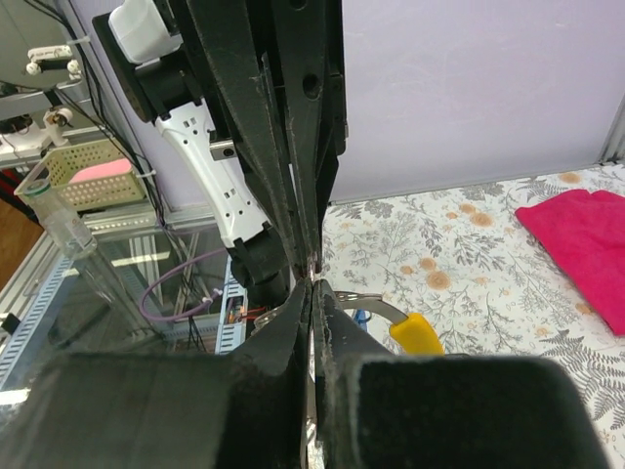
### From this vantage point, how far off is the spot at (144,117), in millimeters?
It's 479mm away.

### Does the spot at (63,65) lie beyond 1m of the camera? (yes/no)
yes

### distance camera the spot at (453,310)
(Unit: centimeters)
About 58.5cm from the camera.

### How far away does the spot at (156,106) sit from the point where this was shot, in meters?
Estimated at 0.471m.

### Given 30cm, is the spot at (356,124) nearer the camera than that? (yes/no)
no

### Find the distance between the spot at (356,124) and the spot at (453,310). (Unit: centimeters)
Just about 41.3cm.

